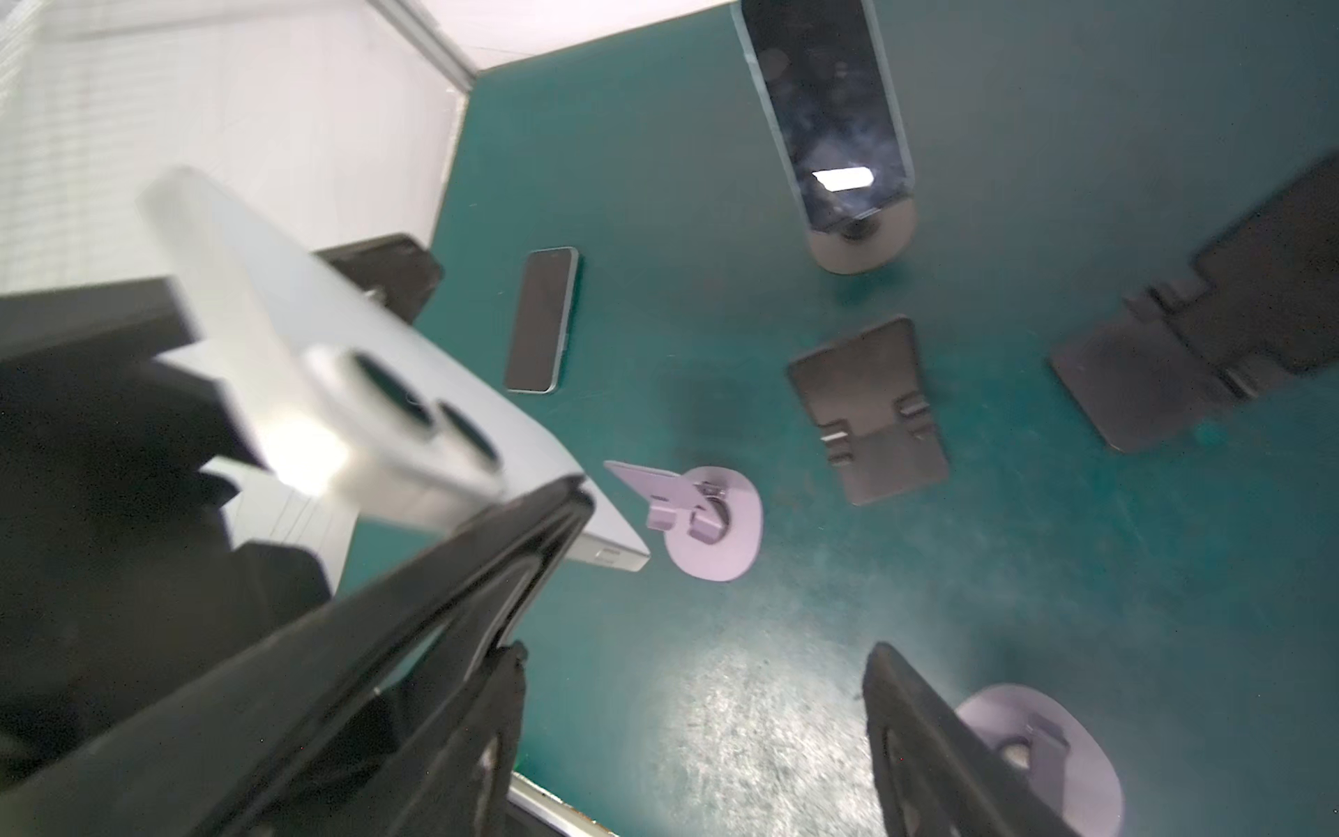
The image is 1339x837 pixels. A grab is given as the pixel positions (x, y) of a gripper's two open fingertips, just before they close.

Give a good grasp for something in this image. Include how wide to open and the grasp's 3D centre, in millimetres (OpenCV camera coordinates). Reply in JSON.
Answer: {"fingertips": [[637, 508], [651, 446]], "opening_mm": 38, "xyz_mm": [-31, 44, 300]}

